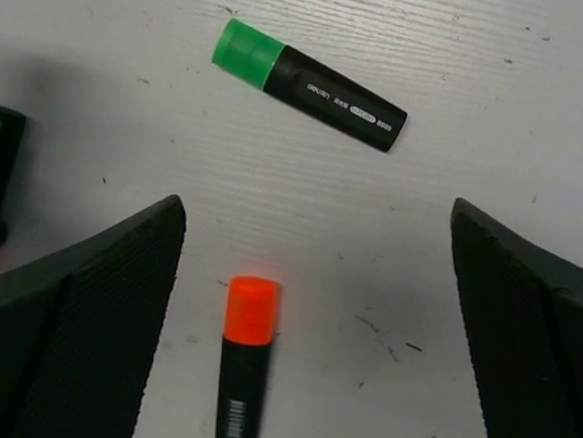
1. What's the range from the camera to the green-ended highlighter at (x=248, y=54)?
[A] 26.5 centimetres
[B] 14.7 centimetres
A
2. The gripper needs to line up with the green-ended highlighter; what side-to-side move does that take?
[A] right by 4.0 centimetres
[B] left by 4.0 centimetres
B
